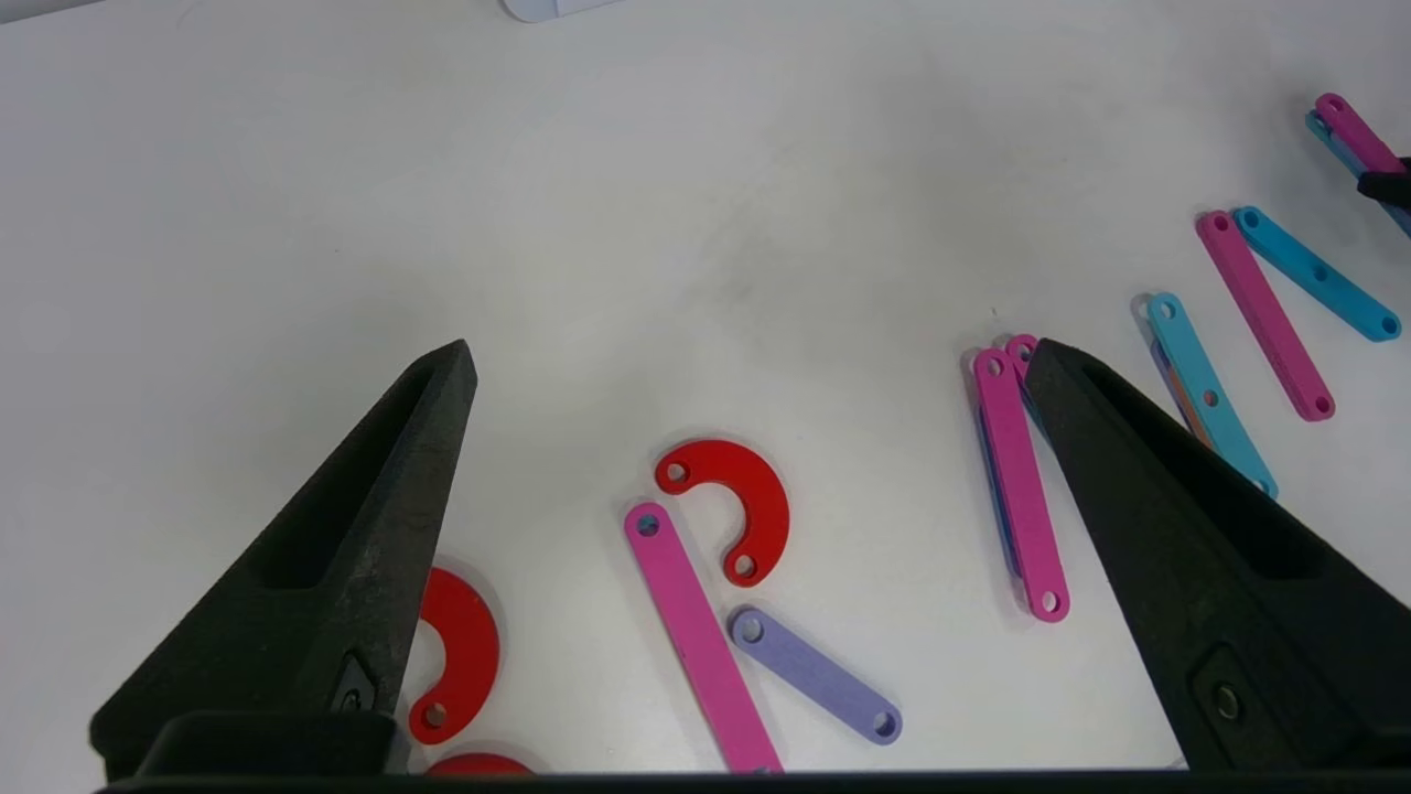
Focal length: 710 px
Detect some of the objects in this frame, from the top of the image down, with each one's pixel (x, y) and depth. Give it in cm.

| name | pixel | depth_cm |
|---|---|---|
| pink plastic strip | [1337, 113] | 41.8 |
| blue plastic strip | [1357, 308] | 39.7 |
| blue plastic strip | [1171, 325] | 36.9 |
| pink plastic strip | [1272, 329] | 38.4 |
| pink plastic strip | [1020, 349] | 35.5 |
| pink plastic strip | [1002, 410] | 34.1 |
| red curved plastic piece | [762, 543] | 31.2 |
| red curved plastic piece | [463, 621] | 28.2 |
| purple plastic strip | [757, 634] | 30.7 |
| pink plastic strip | [697, 637] | 29.6 |

